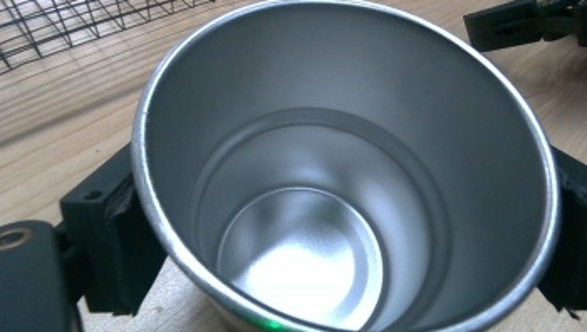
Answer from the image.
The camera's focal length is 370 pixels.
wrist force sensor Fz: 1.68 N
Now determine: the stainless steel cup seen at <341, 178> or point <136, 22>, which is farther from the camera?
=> Point <136, 22>.
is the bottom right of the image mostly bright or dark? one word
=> Dark
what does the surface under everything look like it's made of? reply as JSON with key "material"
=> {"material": "wood"}
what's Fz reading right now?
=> 1.68 N
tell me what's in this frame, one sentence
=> A shiny metal cup seen from above sits between black gripper fingers over a light wood-grain surface, with a black wire grid at the top left.
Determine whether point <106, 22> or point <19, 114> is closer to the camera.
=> Point <19, 114>.
